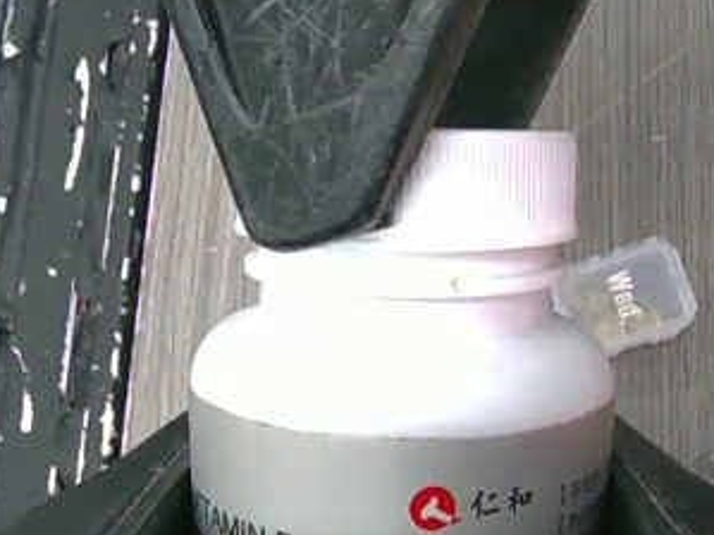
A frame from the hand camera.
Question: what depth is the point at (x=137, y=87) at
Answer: ~34.4 cm

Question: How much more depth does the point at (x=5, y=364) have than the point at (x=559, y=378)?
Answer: ~23.0 cm

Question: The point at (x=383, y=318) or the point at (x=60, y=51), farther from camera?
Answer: The point at (x=60, y=51)

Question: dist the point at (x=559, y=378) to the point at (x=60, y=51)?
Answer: ~30.0 cm

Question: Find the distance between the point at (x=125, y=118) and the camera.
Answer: ~34.2 cm

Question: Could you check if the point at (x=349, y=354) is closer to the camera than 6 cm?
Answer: No

